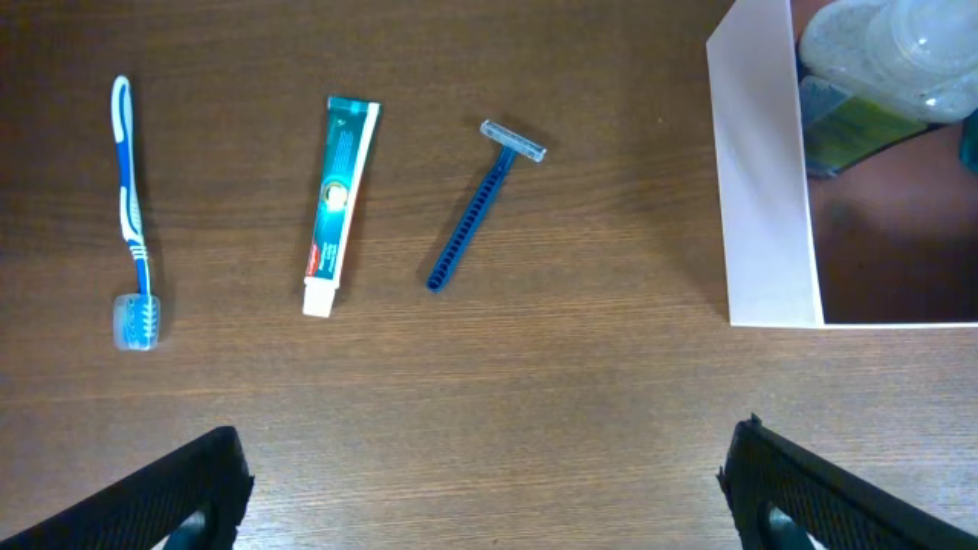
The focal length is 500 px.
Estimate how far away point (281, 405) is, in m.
0.320
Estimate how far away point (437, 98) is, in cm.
33.5
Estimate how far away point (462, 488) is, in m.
0.310
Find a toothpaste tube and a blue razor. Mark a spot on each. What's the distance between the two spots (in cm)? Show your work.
Toothpaste tube: at (355, 115), depth: about 32.8 cm
Blue razor: at (514, 144), depth: about 31.7 cm
Offset in the image plane: about 10.7 cm
Depth offset = 32.8 - 31.7 = 1.1 cm
Straight-line distance = sqrt(offset in the image plane^2 + depth offset^2) = sqrt(10.7^2 + 1.1^2) = 10.8 cm
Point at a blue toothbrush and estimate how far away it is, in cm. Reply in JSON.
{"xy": [138, 306], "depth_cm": 31.7}
